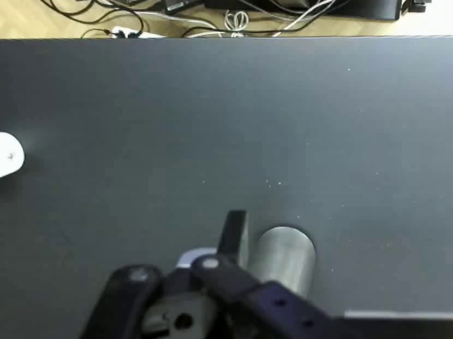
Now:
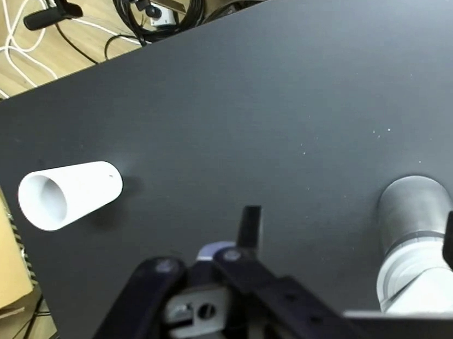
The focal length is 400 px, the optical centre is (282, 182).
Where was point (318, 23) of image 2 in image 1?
[242, 73]
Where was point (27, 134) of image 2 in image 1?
out of view
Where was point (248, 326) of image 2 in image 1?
on the gripper
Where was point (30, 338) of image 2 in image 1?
out of view
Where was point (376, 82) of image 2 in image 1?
[279, 140]
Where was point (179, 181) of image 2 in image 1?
[82, 173]
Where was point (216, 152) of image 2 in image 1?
[124, 158]
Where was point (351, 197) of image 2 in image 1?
hidden
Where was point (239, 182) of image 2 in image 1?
[139, 189]
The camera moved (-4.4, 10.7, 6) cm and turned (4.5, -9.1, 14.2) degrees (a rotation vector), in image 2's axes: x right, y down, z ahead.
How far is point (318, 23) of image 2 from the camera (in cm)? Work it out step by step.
In image 1: (242, 73)
Lens distortion: small
With the camera's turn undone = (242, 73) rotated by (-4.5, 9.1, -14.2) degrees = (284, 112)
Parallax in y = 112 - 23 = 89 px
Pixels from centre = 112 - 182 = -70 px
Depth = (focal length · move down - pixels from centre · move ahead) / parallax = (400 · 10.7 - (-70) · 6) / 89 = (4280 - (-420)) / 89 = 4700 / 89 = 52.8 cm
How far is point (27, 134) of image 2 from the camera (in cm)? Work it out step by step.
In image 1: out of view, so can't triangulate
Depth by eye ≈ 68.2 cm
